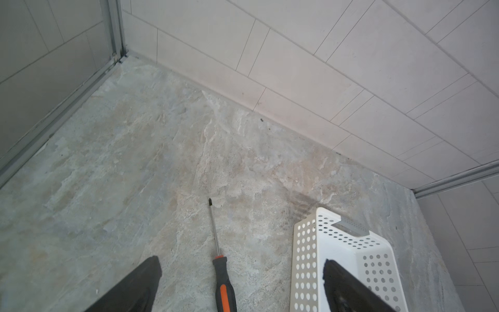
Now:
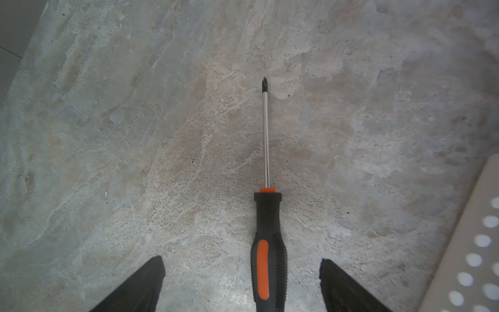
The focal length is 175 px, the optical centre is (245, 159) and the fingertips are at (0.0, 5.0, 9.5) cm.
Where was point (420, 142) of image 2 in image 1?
[274, 222]
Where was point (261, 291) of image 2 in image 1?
out of view
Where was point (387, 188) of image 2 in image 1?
[267, 244]
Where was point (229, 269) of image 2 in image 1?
out of view
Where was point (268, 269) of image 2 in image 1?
[228, 301]
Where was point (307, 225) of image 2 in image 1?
[239, 273]
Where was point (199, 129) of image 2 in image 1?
[175, 228]
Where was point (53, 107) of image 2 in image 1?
[41, 225]
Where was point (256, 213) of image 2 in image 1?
[215, 272]
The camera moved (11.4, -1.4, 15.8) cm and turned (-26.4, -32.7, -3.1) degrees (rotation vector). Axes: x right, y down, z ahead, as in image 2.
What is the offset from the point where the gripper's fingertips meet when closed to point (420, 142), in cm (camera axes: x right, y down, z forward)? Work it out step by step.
Same point in image 1: (274, 222)
Lens distortion: small, but non-square pixels can throw off triangulation
Estimated depth ≈ 15.7 cm
Right of the camera ≈ 15.8 cm
Down from the camera ≈ -1.4 cm
From the fingertips = (right, down, depth) - fingertips = (15.8, -1.4, 15.7) - (0.0, 5.0, 9.5) = (15.8, -6.4, 6.2) cm
Between the fingers? no
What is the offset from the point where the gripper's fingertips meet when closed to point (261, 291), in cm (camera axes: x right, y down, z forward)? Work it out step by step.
Same point in image 1: out of view, so can't triangulate
Estimated depth ≈ 13.6 cm
Right of the camera ≈ 1.2 cm
Down from the camera ≈ 9.7 cm
From the fingertips = (right, down, depth) - fingertips = (1.2, 9.7, 13.6) - (0.0, 5.0, 9.5) = (1.2, 4.7, 4.1) cm
Between the fingers? no
